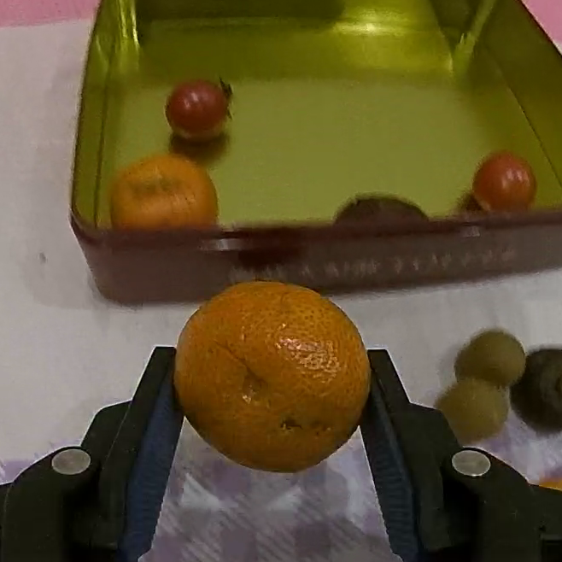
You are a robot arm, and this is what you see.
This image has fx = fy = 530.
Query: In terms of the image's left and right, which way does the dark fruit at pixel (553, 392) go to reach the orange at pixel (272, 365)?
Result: Left.
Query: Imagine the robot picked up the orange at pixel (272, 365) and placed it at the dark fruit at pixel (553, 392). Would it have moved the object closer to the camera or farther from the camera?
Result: Farther.
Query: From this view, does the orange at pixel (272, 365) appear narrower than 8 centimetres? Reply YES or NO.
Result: YES.
